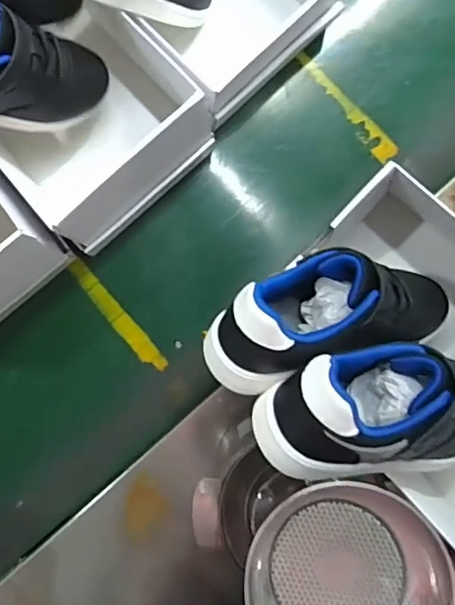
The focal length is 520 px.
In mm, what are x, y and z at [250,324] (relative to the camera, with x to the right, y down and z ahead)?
(13, 12, 375)

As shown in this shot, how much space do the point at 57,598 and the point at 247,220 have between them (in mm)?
462

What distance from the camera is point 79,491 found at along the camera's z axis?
592 mm

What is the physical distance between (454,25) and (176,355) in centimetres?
51.5

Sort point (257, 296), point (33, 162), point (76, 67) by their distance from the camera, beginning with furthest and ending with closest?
point (33, 162)
point (76, 67)
point (257, 296)

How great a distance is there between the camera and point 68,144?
0.544 m

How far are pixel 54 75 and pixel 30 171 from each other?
0.463 ft

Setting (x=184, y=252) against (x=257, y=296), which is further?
(x=184, y=252)

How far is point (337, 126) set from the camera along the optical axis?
604 mm

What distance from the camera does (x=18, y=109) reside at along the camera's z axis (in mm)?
430

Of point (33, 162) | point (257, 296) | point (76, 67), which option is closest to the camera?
point (257, 296)

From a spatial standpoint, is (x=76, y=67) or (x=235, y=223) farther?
(x=235, y=223)

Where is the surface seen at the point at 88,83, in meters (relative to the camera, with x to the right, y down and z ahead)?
(-0.139, -0.217, 0.477)

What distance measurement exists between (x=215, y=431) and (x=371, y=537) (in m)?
0.277

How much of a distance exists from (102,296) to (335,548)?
343 millimetres

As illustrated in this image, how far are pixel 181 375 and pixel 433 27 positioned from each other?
1.669 ft

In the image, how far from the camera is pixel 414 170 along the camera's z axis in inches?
23.84

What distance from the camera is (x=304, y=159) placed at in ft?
1.957

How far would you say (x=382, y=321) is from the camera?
1.382ft

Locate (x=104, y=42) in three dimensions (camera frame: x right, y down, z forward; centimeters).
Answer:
(-14.6, -30.5, 56.3)

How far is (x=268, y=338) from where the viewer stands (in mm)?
373

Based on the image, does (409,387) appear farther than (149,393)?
No

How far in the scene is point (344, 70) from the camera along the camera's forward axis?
60.9 cm
